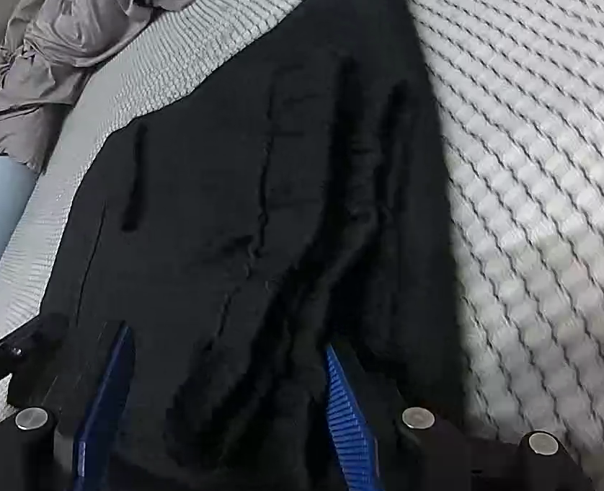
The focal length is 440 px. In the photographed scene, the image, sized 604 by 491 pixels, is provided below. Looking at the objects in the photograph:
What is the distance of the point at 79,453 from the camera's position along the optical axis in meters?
0.064

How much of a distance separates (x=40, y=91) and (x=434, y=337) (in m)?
0.963

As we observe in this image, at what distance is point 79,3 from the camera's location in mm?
675

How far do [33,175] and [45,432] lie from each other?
946mm

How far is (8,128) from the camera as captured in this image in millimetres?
794

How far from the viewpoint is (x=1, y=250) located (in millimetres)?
772

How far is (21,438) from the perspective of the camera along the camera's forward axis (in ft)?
0.206

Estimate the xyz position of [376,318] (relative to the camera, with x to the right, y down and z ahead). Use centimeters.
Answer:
(2.6, 2.5, 15.0)

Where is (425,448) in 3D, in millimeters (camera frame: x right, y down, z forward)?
(24, 36, 72)

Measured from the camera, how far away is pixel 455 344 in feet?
0.440

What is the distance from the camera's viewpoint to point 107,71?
2.446ft

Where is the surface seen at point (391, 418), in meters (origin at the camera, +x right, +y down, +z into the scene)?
(0.019, 0.034, 0.083)

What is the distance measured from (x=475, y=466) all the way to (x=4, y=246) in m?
0.957

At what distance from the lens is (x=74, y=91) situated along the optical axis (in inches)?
32.45

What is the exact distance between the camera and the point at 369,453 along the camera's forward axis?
75mm

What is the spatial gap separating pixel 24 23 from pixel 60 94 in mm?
274
